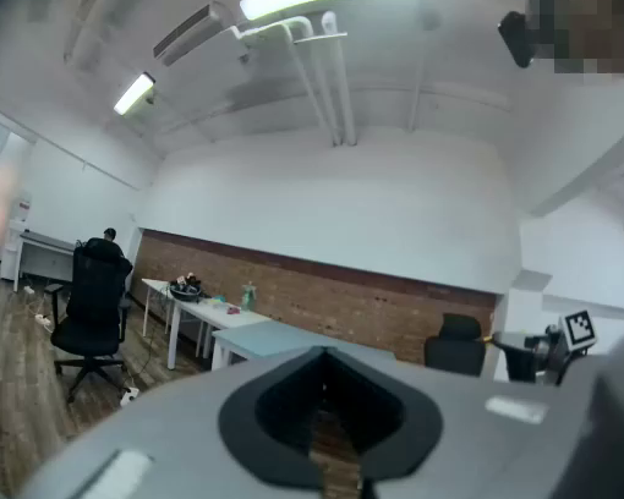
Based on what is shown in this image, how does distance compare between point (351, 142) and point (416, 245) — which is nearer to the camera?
point (416, 245)

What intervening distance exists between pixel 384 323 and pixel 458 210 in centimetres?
122.1

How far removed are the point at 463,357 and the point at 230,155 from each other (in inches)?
130.13

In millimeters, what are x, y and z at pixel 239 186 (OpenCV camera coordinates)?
(-901, -787, 2189)

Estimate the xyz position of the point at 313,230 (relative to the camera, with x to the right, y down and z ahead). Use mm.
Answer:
(17, -180, 1744)

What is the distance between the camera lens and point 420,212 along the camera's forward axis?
58.87 inches

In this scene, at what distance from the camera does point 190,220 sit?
2340 millimetres

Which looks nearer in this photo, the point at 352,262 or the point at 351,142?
the point at 352,262

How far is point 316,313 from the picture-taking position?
65.98 inches

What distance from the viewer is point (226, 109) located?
81.03 inches

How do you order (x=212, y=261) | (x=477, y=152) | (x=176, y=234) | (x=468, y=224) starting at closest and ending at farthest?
(x=468, y=224)
(x=477, y=152)
(x=212, y=261)
(x=176, y=234)

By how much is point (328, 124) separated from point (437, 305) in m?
2.004

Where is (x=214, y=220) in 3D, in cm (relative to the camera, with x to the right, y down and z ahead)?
(-121.1, -36.8, 218.0)

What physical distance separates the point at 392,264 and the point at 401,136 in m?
1.423

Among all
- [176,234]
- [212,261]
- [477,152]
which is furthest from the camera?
[176,234]

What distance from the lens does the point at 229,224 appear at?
2.082 metres

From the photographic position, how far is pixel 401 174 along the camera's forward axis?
5.345 feet

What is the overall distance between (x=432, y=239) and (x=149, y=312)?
437.5 centimetres

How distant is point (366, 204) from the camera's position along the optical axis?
5.433 ft

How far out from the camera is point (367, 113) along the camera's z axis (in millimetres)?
1743

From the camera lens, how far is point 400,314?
1.461 meters

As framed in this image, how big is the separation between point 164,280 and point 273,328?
2.161m
